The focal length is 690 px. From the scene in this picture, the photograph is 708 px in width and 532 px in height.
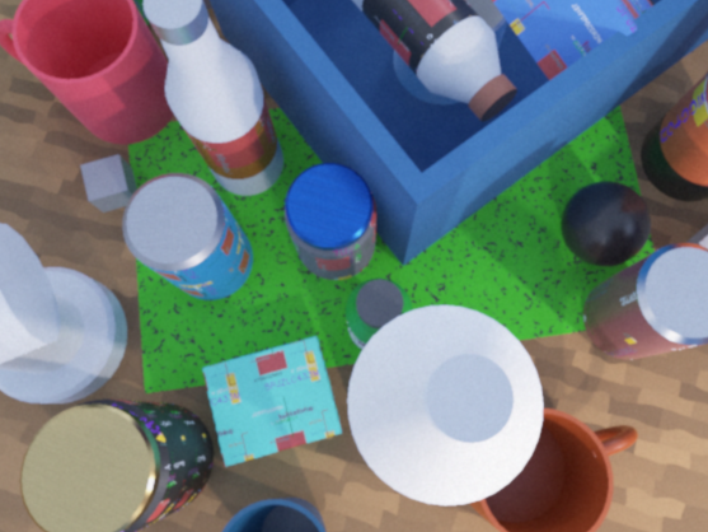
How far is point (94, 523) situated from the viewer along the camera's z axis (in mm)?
389

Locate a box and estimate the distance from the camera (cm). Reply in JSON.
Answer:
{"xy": [271, 401], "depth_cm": 51.9}

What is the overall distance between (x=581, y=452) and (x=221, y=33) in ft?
1.481

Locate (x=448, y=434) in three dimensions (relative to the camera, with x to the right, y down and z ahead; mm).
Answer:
(32, 57, 234)

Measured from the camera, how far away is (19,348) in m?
0.402

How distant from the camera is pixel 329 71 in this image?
16.40 inches

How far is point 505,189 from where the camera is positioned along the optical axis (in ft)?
1.872

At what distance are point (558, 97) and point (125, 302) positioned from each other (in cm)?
36.6

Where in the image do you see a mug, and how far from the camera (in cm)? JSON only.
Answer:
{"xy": [558, 485], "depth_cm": 52.4}

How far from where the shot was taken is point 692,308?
0.430 metres

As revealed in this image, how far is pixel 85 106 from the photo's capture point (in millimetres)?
519

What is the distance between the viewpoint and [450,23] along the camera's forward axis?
43.2 cm

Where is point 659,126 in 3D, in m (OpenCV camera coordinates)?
(0.245, -0.112, 0.551)

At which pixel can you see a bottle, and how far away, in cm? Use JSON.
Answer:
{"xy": [432, 28], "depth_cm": 43.4}

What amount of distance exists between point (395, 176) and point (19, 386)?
324 mm

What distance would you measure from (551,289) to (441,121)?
0.168 m

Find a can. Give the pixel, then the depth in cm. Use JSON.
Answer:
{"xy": [187, 236], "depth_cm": 44.7}

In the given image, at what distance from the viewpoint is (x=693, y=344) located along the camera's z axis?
42.9 centimetres
